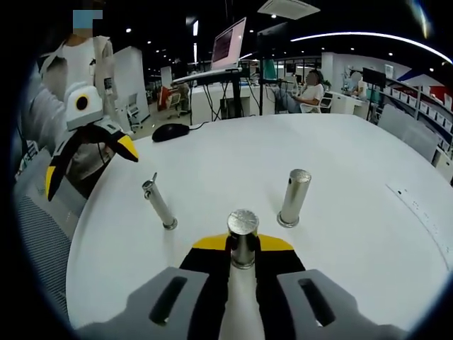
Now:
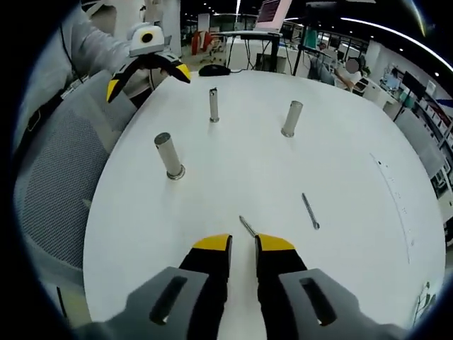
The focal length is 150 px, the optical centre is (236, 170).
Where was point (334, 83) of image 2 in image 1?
[301, 110]
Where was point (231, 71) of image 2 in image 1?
[190, 129]
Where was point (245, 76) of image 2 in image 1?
[209, 130]
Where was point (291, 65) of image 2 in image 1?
[258, 103]
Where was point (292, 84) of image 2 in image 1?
[267, 127]
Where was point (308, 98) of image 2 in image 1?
[292, 141]
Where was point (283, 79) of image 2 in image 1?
[254, 123]
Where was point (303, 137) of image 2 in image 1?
[311, 215]
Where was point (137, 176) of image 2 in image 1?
out of view
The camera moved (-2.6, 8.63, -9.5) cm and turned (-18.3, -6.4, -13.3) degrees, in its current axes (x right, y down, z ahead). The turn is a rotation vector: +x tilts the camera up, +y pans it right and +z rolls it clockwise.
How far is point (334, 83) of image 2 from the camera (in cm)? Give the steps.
Same point in image 1: (301, 110)
Lens distortion: too large to triangulate
Estimated depth: about 151.8 cm
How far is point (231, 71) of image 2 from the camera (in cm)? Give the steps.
Same point in image 1: (190, 129)
Lens distortion: too large to triangulate
Estimated depth: about 45.6 cm
